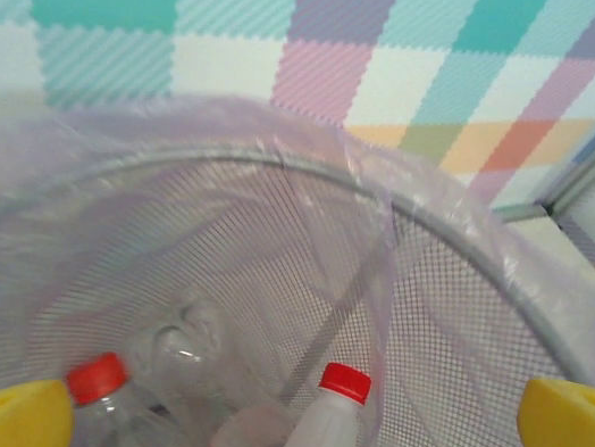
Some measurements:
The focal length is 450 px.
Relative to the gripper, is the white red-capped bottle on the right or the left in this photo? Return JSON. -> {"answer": "right"}
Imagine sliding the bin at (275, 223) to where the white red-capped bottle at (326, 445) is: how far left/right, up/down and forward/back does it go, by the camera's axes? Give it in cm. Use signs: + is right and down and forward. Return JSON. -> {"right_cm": 3, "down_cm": 12, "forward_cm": 2}
